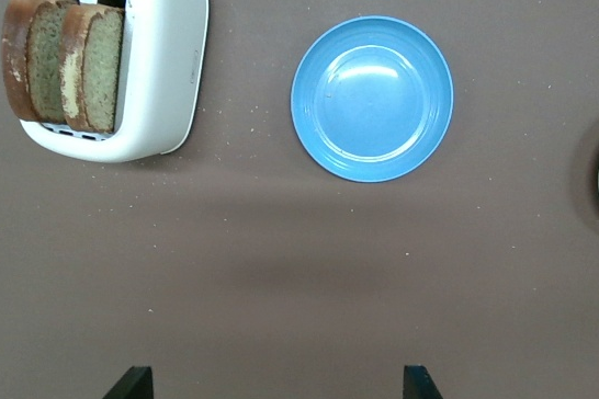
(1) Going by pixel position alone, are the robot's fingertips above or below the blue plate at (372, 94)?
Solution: below
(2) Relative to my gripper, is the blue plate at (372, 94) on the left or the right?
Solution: right
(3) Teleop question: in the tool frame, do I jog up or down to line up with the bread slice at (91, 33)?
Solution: up
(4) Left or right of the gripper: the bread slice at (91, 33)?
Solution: left
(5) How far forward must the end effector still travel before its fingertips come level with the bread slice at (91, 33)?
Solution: 18 centimetres
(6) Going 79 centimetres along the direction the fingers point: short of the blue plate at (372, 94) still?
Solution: no
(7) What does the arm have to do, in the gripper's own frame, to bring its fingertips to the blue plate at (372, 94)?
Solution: right by 9 centimetres, up by 18 centimetres, forward by 39 centimetres
